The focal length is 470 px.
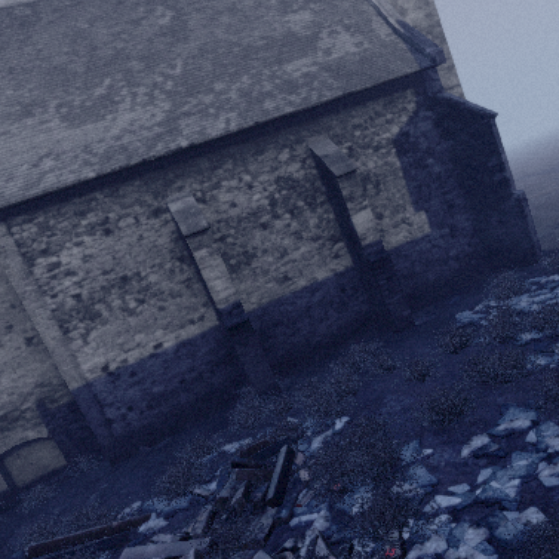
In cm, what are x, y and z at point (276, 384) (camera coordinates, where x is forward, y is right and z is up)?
(1269, 0, -284)

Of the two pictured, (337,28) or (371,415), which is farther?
(337,28)

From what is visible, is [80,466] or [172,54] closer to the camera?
[80,466]

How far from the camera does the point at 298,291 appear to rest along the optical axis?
45.8ft

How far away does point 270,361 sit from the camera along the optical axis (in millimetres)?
13809

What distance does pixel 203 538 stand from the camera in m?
6.71

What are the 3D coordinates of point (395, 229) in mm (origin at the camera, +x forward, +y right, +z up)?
(14561, 3686, 1559)

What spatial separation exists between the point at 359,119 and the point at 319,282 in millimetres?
5056

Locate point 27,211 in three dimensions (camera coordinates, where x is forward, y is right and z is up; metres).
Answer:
(12.64, -5.99, 1.61)

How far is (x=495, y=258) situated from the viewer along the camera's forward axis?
49.1 feet

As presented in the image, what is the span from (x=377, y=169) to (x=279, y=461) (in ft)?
31.6

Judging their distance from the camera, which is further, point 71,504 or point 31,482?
point 31,482

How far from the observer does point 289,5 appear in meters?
16.0

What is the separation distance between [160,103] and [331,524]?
1196cm

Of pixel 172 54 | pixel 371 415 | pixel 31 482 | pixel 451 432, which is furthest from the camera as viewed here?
pixel 172 54

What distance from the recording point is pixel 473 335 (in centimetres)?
1069

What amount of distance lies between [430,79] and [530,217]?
538 cm

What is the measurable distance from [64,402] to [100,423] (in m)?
1.30

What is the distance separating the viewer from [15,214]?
12590 mm

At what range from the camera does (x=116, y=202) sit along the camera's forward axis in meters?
13.0

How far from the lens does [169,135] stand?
1317cm

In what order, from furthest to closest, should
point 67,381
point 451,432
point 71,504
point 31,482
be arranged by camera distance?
point 31,482, point 67,381, point 71,504, point 451,432

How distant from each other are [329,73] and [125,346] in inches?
382
